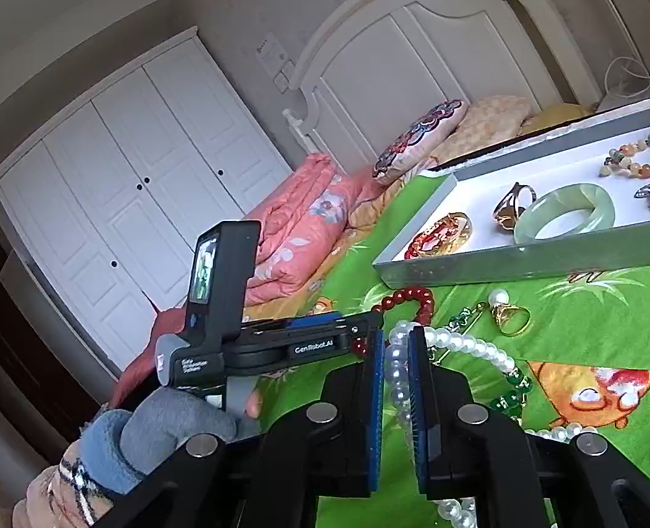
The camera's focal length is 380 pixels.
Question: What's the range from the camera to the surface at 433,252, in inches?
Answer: 13.6 in

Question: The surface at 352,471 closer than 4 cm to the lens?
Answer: No

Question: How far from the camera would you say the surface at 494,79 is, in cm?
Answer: 100.4 cm

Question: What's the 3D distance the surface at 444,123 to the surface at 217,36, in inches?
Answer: 70.7 in

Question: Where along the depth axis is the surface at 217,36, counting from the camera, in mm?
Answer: 2038 mm

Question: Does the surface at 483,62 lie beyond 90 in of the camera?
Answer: No

